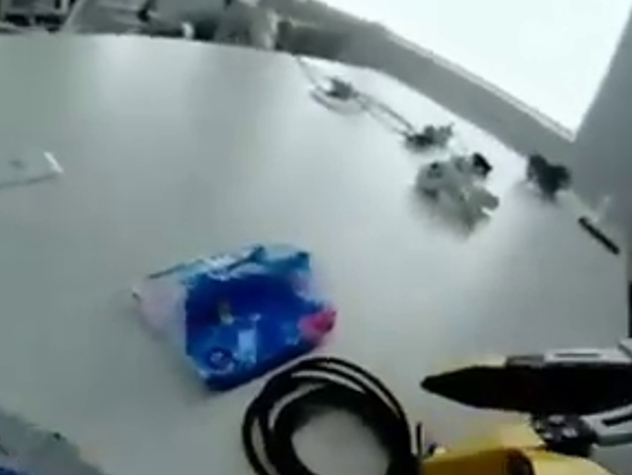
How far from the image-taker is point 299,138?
0.74 meters

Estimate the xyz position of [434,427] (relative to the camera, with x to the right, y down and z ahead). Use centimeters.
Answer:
(9.3, 13.8, 32.3)

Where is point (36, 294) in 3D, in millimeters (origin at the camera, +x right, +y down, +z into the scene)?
(-186, 37, 272)

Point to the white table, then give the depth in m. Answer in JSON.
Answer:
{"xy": [32, 118], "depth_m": 0.476}

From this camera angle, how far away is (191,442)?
0.24 metres

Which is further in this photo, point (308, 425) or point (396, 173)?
point (396, 173)

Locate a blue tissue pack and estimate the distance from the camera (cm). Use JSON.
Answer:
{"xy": [241, 310], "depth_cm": 32.5}

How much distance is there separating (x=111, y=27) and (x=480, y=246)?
2272 mm

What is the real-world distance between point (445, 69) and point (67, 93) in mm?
1985

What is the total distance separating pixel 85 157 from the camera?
44.3 centimetres

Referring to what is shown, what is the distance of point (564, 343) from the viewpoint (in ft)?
1.72

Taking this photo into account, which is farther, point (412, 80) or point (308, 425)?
point (412, 80)

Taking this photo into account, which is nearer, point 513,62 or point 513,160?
point 513,160

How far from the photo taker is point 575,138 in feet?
6.13

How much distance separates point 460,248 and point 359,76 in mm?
1081

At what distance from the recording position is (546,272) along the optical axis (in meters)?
0.70

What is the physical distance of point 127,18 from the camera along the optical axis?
2.26 metres

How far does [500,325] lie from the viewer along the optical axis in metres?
0.49

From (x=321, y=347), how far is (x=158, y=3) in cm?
206.2

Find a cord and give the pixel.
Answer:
(363, 96)

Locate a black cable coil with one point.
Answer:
(330, 431)
